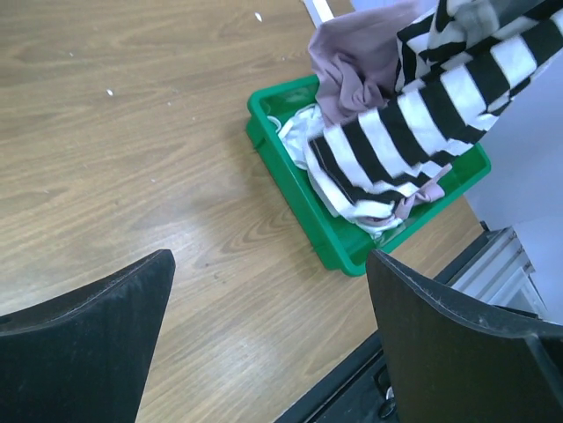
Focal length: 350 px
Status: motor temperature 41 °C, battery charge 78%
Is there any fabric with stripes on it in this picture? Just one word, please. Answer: Yes
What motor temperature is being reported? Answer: The motor temperature is reported as 41 °C.
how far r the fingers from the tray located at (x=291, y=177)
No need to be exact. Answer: Approximately 255 millimetres
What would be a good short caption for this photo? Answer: Robot gripper near a bin of cloth
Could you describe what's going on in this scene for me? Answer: A green bin holding pieces of cloth sits on a brown wood-grain surface, with more cloth, some of it black-and-white striped, draped over and above it. Two dark gripper fingers reach in from the bottom corners. A pale surface and some dark and metallic parts show along the right side.
